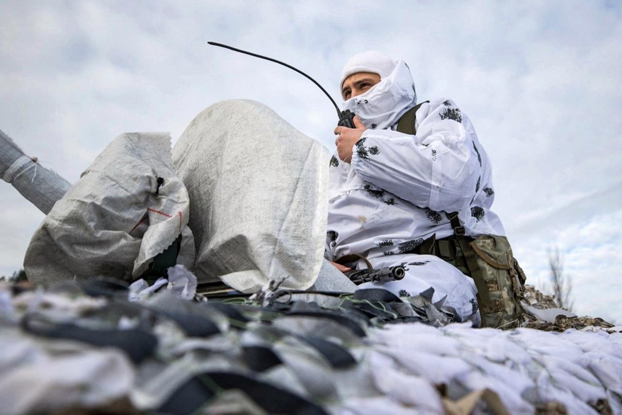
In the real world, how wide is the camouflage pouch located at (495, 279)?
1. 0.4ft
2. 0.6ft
2
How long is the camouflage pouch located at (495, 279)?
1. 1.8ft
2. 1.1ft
2
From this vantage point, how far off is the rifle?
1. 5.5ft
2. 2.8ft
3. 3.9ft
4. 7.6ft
4
